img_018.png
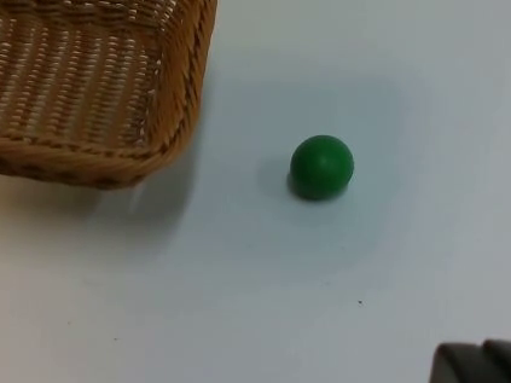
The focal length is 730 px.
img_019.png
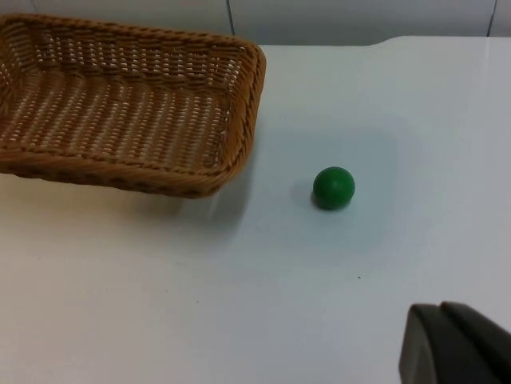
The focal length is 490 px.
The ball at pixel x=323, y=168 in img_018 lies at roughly 49.7 centimeters from the camera.
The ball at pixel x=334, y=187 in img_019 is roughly 4.2 centimeters across.
